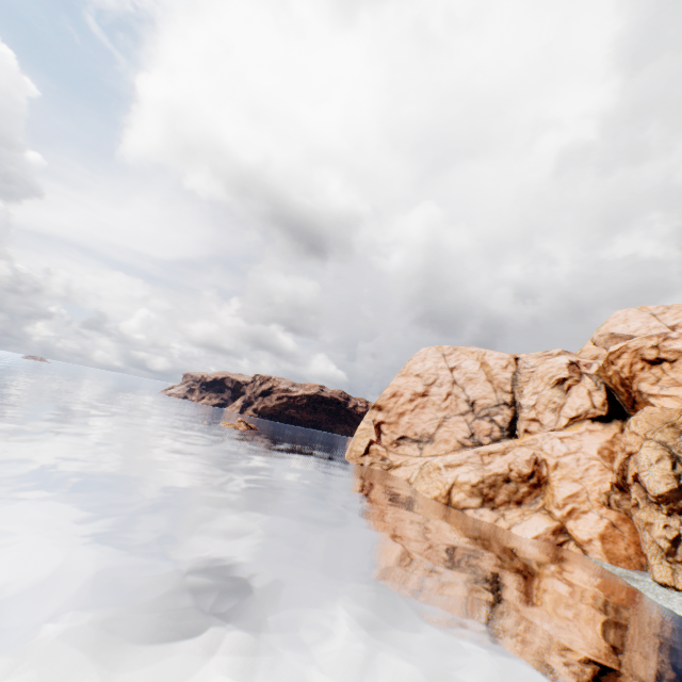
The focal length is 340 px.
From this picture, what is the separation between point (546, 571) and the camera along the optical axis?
24.7m

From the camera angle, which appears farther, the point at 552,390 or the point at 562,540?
the point at 552,390

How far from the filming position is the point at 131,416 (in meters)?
61.4

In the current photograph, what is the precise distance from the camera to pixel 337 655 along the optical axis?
12.1 m

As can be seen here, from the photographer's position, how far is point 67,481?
23.6 meters

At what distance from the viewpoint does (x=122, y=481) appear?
25797mm

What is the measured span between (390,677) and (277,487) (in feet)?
75.0

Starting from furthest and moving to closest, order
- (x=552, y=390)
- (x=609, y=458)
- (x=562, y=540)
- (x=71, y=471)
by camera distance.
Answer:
(x=552, y=390) → (x=609, y=458) → (x=562, y=540) → (x=71, y=471)

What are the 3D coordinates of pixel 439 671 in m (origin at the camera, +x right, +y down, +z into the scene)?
(3.56, 11.94, 12.30)

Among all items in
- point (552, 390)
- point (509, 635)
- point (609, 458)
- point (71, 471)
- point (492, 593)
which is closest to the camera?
point (509, 635)

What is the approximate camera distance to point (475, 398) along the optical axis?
66.8m

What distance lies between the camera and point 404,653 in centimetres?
1288

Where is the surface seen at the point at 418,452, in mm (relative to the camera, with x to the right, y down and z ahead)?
(14642, 21104, 64625)

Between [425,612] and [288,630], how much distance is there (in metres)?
7.00

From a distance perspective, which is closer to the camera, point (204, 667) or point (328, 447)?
point (204, 667)

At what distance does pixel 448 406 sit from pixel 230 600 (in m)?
60.4

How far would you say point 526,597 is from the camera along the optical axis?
19.9m

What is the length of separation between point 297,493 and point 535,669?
2207 cm

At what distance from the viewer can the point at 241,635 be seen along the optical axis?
1212 cm

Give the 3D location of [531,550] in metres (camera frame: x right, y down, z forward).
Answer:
(16.29, 17.93, 29.20)

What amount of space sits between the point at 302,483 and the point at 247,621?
24161mm

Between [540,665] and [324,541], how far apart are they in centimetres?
1232

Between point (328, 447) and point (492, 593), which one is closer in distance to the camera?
point (492, 593)
